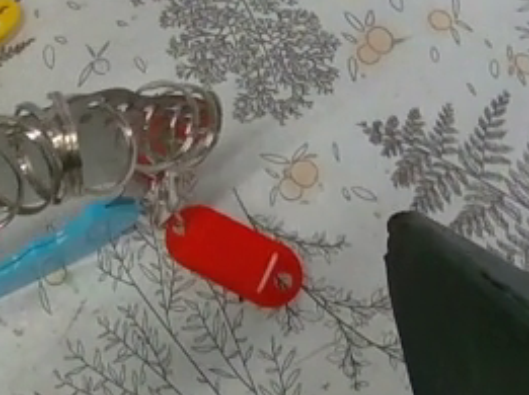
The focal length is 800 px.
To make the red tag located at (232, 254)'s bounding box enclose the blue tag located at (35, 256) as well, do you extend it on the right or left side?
Left.
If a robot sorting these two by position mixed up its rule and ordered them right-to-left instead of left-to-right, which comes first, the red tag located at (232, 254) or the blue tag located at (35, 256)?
The red tag.
